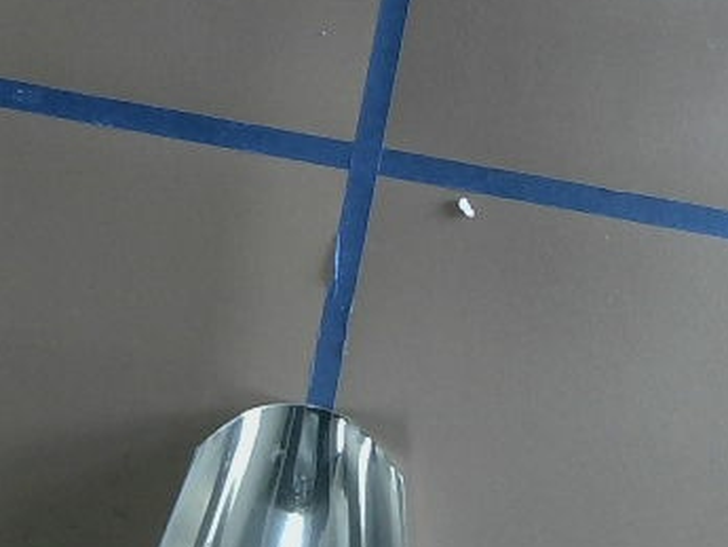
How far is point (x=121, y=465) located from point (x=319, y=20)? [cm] Roughly 17.1 cm in a straight line.
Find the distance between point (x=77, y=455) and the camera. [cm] Approximately 35.1 cm.
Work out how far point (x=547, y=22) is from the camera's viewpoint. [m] The depth is 0.339 m.
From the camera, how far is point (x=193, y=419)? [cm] It's about 35.0 cm away.
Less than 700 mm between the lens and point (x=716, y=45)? Yes.
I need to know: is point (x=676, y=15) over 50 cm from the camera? No.
